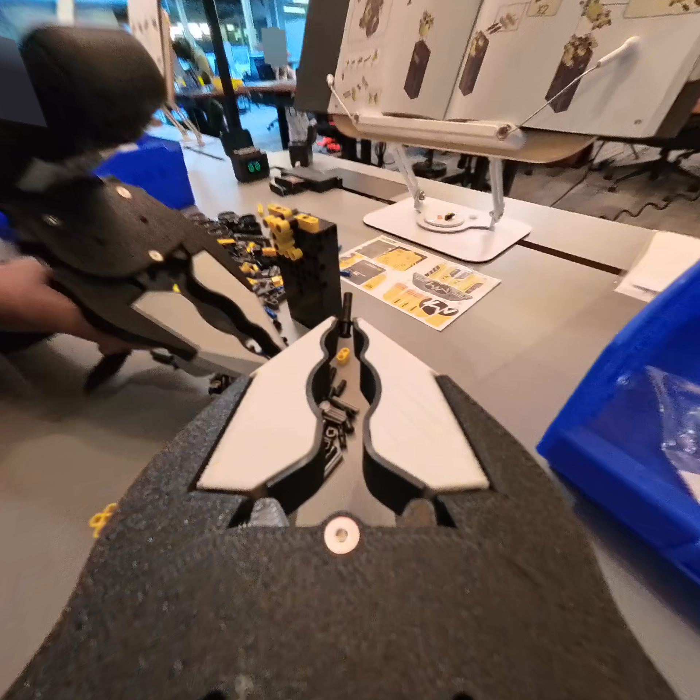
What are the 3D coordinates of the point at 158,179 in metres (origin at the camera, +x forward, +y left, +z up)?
(0.511, 0.334, 0.296)

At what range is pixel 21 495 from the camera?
190mm

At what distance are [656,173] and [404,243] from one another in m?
3.801

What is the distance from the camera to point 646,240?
0.410m

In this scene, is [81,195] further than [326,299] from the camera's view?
No

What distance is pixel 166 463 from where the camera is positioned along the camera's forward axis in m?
0.068

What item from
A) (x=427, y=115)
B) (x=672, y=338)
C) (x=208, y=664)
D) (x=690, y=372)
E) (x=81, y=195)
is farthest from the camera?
(x=427, y=115)

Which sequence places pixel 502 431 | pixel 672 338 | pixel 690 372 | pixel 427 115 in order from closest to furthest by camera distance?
pixel 502 431 < pixel 690 372 < pixel 672 338 < pixel 427 115

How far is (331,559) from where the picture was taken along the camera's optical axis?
0.049 metres

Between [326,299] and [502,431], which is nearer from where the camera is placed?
[502,431]

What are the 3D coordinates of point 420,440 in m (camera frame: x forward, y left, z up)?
(0.075, -0.018, -0.023)

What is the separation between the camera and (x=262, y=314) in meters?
0.209

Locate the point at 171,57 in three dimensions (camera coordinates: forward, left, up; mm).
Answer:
(965, 587, 961)

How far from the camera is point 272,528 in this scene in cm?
5.3

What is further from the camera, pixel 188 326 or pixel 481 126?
pixel 481 126

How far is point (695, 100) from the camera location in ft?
0.695

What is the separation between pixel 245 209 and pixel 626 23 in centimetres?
52.5

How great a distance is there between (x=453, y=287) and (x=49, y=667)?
362 millimetres

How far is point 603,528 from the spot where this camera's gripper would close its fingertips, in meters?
0.183

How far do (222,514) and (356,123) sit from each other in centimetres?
45.3

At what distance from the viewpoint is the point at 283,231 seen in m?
0.218

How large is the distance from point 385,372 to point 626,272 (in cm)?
42.1

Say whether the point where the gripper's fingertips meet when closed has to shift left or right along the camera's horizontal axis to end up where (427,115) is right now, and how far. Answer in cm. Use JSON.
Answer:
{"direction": "right", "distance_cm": 8.5}

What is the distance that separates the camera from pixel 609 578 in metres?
0.149

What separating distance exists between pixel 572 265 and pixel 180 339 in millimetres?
439

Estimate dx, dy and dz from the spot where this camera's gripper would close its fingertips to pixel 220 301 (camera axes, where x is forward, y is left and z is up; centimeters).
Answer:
(4.5, 8.7, 1.8)

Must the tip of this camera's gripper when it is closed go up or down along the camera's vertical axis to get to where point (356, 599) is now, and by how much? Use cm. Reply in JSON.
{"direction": "down", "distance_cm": 5.2}
